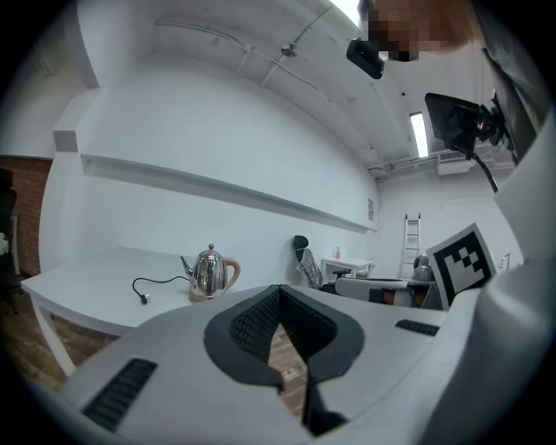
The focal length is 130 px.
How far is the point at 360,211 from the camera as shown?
8.306ft

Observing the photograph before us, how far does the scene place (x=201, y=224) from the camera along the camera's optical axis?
1.139 meters

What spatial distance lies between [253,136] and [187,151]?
0.700 m

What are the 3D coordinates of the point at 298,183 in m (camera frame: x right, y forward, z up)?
(0.248, 1.594, 0.483)

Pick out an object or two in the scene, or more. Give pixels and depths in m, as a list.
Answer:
- kettle (207, 275): 0.452 m

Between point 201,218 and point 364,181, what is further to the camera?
point 364,181

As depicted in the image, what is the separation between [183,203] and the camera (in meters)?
1.047

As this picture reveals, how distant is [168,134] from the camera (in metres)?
0.825

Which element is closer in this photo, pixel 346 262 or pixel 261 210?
pixel 261 210

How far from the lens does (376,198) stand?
321.9cm

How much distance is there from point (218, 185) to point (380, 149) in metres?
3.375

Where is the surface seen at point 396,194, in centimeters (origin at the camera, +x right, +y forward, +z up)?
(328.2, 289.9, 78.6)

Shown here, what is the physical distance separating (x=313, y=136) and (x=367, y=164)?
196.9 cm

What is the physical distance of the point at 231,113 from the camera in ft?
3.729

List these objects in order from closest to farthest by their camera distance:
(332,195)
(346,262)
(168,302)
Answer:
1. (168,302)
2. (346,262)
3. (332,195)

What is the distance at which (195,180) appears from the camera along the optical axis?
1.101 m

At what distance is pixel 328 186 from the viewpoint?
193.4 centimetres

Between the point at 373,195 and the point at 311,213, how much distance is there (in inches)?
96.79
